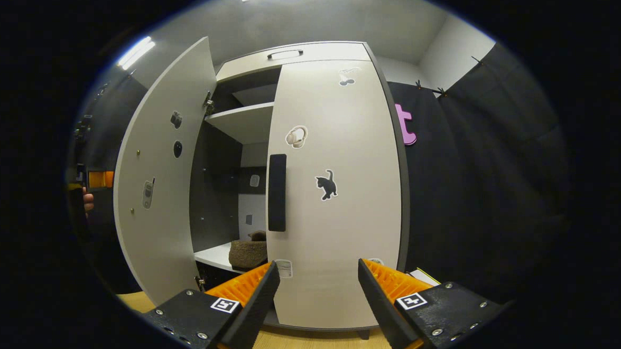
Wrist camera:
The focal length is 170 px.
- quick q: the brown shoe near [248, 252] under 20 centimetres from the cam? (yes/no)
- no
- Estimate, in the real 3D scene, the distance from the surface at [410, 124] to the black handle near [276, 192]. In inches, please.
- 32.2 inches
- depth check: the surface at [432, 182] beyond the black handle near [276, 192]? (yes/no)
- yes
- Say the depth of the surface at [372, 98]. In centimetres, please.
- 31.6 centimetres
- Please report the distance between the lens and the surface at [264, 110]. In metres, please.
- 0.410 metres
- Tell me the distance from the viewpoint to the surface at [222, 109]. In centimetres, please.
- 48.3 centimetres
